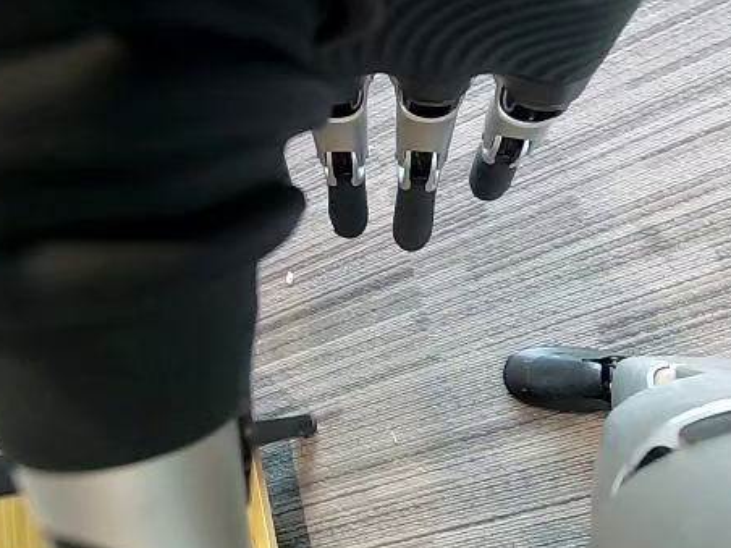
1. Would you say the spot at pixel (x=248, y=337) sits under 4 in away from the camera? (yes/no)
yes
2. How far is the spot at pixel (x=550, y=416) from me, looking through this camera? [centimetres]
52.2 cm
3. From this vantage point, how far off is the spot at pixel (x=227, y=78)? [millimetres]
45 mm
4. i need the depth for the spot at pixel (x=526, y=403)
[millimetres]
533 mm
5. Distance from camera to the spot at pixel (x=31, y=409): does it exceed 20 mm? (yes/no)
yes
